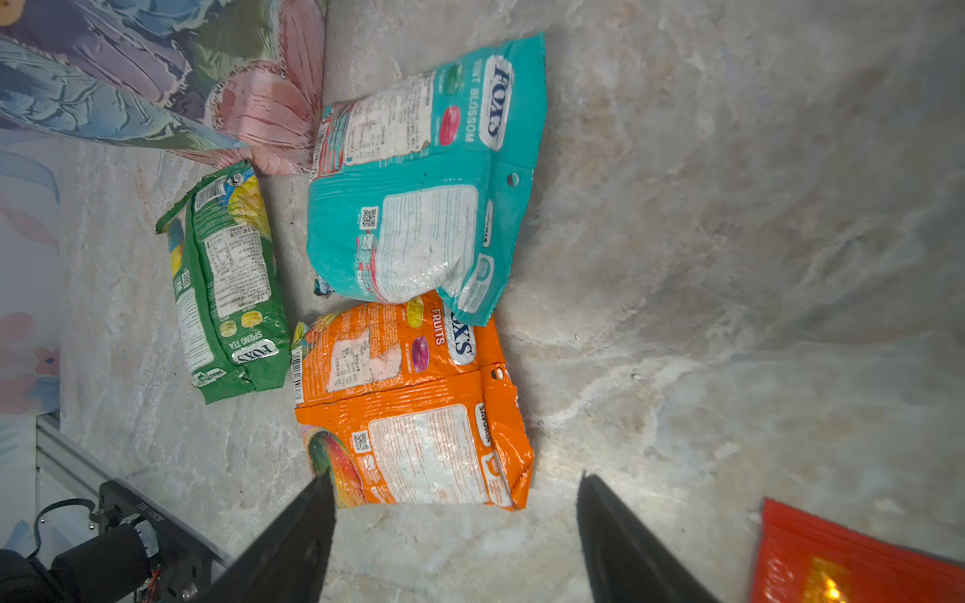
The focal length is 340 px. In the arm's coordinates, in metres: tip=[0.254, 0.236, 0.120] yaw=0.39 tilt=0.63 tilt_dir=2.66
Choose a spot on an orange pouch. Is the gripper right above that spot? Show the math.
Orange pouch: pixel (407, 411)
Where the gripper would land: (533, 396)
Error right in the picture ≈ -0.065 m
Error up in the picture ≈ -0.007 m
Picture right, in the arm's axes = (cos(yaw), sin(yaw)) = (cos(0.39), sin(0.39)) = (0.925, 0.380)
Picture up, in the arm's axes = (-sin(yaw), cos(yaw)) = (-0.380, 0.925)
Move = error right × picture right + error up × picture up = -0.065 × (0.925, 0.380) + (-0.007) × (-0.380, 0.925) = (-0.057, -0.031) m
Goal = tip + move = (0.254, 0.236) + (-0.057, -0.031) = (0.197, 0.205) m
Length of the move = √((-0.057)² + (-0.031)²) = 0.065 m
Lined up (within 0.02 m)? 0.065 ≥ 0.02, so no
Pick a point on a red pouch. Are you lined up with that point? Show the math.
Red pouch: pixel (819, 562)
Where the gripper would land: (533, 396)
Error right in the picture ≈ 0.119 m
Error up in the picture ≈ -0.051 m
Picture right, in the arm's axes = (cos(yaw), sin(yaw)) = (cos(0.39), sin(0.39)) = (0.925, 0.380)
Picture up, in the arm's axes = (-sin(yaw), cos(yaw)) = (-0.380, 0.925)
Move = error right × picture right + error up × picture up = 0.119 × (0.925, 0.380) + (-0.051) × (-0.380, 0.925) = (0.129, -0.002) m
Goal = tip + move = (0.254, 0.236) + (0.129, -0.002) = (0.383, 0.234) m
Length of the move = √(0.129² + (-0.002)²) = 0.129 m
Lined up (within 0.02 m)? 0.129 ≥ 0.02, so no
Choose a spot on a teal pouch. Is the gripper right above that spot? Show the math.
Teal pouch: pixel (420, 187)
Where the gripper would land: (533, 396)
Error right in the picture ≈ -0.046 m
Error up in the picture ≈ 0.103 m
Picture right, in the arm's axes = (cos(yaw), sin(yaw)) = (cos(0.39), sin(0.39)) = (0.925, 0.380)
Picture up, in the arm's axes = (-sin(yaw), cos(yaw)) = (-0.380, 0.925)
Move = error right × picture right + error up × picture up = -0.046 × (0.925, 0.380) + 0.103 × (-0.380, 0.925) = (-0.082, 0.078) m
Goal = tip + move = (0.254, 0.236) + (-0.082, 0.078) = (0.172, 0.314) m
Length of the move = √((-0.082)² + 0.078²) = 0.113 m
Lined up (within 0.02 m)? 0.113 ≥ 0.02, so no
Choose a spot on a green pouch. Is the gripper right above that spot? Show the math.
Green pouch: pixel (236, 337)
Where the gripper would land: (533, 396)
Error right in the picture ≈ -0.214 m
Error up in the picture ≈ 0.025 m
Picture right, in the arm's axes = (cos(yaw), sin(yaw)) = (cos(0.39), sin(0.39)) = (0.925, 0.380)
Picture up, in the arm's axes = (-sin(yaw), cos(yaw)) = (-0.380, 0.925)
Move = error right × picture right + error up × picture up = -0.214 × (0.925, 0.380) + 0.025 × (-0.380, 0.925) = (-0.207, -0.058) m
Goal = tip + move = (0.254, 0.236) + (-0.207, -0.058) = (0.047, 0.178) m
Length of the move = √((-0.207)² + (-0.058)²) = 0.215 m
Lined up (within 0.02 m)? 0.215 ≥ 0.02, so no
